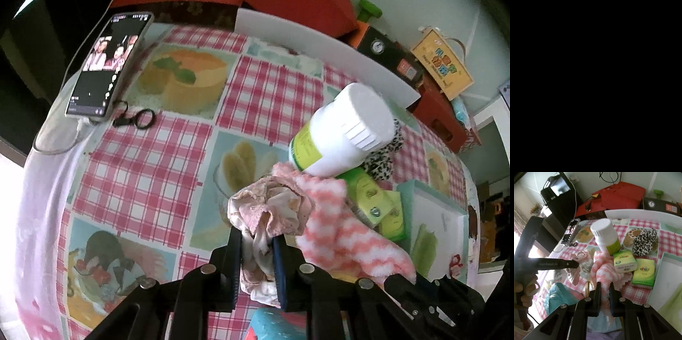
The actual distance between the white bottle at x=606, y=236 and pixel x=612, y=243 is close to 25 millimetres.
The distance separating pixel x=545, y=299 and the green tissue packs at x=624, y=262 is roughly 196 millimetres.
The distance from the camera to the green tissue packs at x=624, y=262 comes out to 155 millimetres.
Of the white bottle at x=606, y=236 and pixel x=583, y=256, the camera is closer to the white bottle at x=606, y=236.
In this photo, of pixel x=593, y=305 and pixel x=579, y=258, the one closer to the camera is pixel x=593, y=305.
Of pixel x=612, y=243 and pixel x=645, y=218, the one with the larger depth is pixel x=645, y=218.
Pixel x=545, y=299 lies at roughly 130 millimetres from the camera.
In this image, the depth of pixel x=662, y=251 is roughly 166 millimetres.
